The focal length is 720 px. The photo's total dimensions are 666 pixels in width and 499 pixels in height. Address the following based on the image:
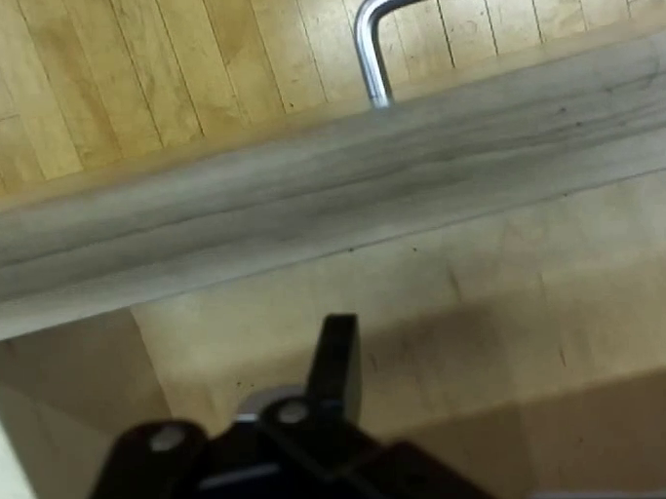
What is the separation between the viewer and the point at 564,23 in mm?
884

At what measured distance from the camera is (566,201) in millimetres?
254

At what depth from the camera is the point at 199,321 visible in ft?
0.944

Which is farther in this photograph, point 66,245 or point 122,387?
point 122,387

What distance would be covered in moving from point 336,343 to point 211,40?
866 mm

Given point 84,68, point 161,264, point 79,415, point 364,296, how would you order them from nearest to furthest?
point 161,264 < point 79,415 < point 364,296 < point 84,68

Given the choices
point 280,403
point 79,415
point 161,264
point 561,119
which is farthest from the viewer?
point 79,415

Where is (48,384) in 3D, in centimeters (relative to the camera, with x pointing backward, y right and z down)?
(-23.0, -8.6, 4.2)

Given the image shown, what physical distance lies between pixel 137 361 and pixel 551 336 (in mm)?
159

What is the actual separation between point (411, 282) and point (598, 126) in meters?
0.131

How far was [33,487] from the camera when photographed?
0.692 feet

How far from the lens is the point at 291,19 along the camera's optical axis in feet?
3.030

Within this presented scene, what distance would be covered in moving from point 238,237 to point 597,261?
0.498ft

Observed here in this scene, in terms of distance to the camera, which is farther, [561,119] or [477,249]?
[477,249]

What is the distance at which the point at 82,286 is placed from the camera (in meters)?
0.175

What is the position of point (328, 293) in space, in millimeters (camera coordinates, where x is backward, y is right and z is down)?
(-277, -2, 17)

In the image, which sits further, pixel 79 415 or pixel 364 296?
pixel 364 296

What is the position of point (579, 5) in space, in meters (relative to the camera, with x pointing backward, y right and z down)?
(-0.876, 0.309, -0.307)

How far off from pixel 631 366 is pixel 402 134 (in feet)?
0.546

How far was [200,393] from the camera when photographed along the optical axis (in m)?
0.295

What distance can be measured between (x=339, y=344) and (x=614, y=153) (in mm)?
73

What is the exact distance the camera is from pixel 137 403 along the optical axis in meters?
0.275

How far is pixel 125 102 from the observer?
979 mm
